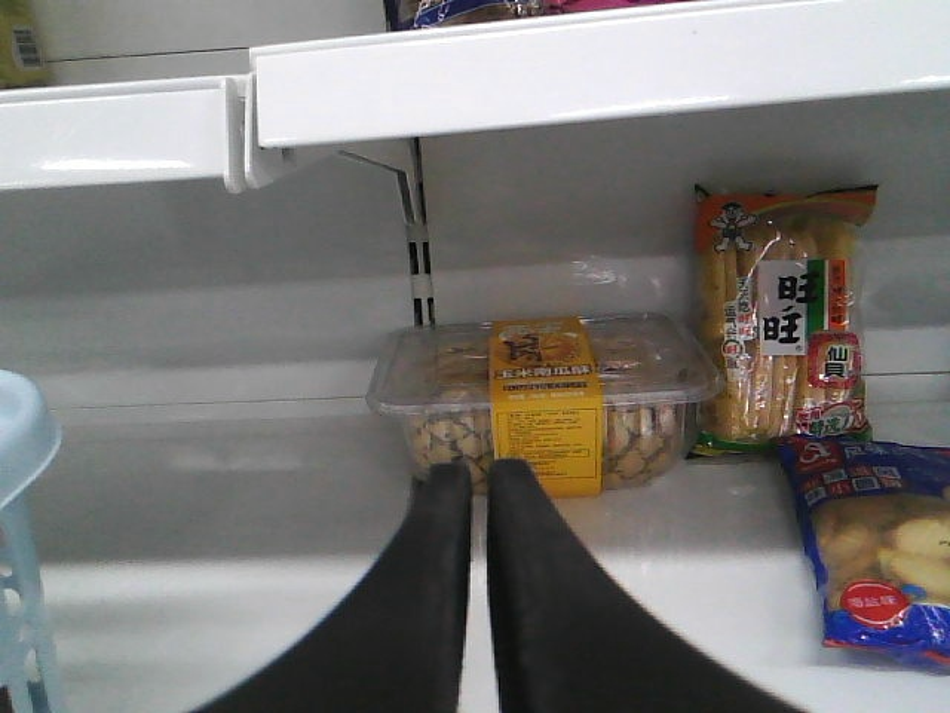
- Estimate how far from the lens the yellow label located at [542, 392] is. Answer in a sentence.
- The photo places the yellow label located at [542, 392] at a depth of 47.9 cm.
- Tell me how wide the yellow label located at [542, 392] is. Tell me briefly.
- The yellow label located at [542, 392] is roughly 7.2 cm across.
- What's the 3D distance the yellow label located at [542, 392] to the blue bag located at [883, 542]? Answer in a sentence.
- The segment joining the yellow label located at [542, 392] and the blue bag located at [883, 542] has a length of 20.8 cm.
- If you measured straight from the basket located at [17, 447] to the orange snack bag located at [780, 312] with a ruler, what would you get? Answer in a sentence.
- As the crow flies, the basket located at [17, 447] to the orange snack bag located at [780, 312] is 48.4 cm.
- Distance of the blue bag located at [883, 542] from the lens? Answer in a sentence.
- The estimated depth of the blue bag located at [883, 542] from the camera is 40.3 cm.
